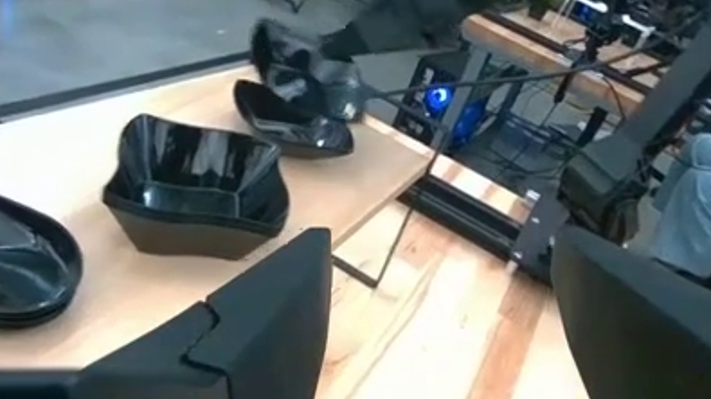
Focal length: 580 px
Which is nearer to us in this shot, the surface at (65, 250) or the surface at (98, 160)?
Answer: surface at (65, 250)
Which is nearer to us in this shot, the surface at (242, 196) or the surface at (627, 87)?
Answer: surface at (242, 196)
Which is nearer to us in this shot, the surface at (474, 186) or the surface at (198, 17)?
Answer: surface at (474, 186)
